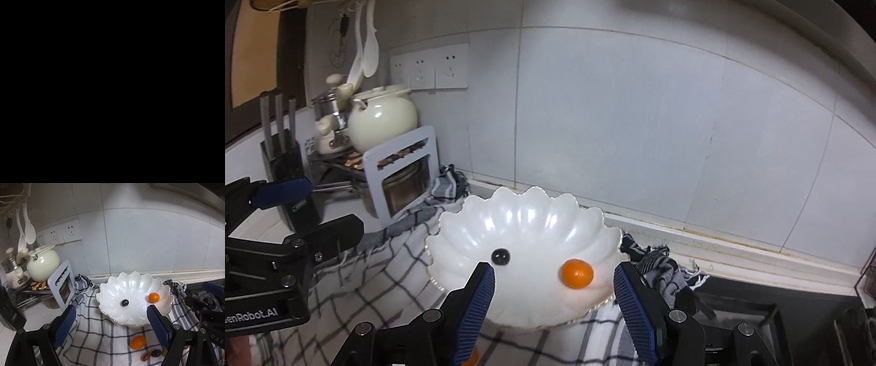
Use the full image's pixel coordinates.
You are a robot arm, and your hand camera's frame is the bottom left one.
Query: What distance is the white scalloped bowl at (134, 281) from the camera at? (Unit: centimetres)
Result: 46.7 centimetres
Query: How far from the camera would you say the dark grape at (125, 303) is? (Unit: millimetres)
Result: 368 millimetres
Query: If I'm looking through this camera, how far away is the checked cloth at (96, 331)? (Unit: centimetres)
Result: 29.8 centimetres
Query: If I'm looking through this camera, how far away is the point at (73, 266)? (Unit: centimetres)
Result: 48.4 centimetres
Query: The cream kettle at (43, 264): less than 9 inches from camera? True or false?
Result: False
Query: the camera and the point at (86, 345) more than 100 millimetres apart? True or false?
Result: True
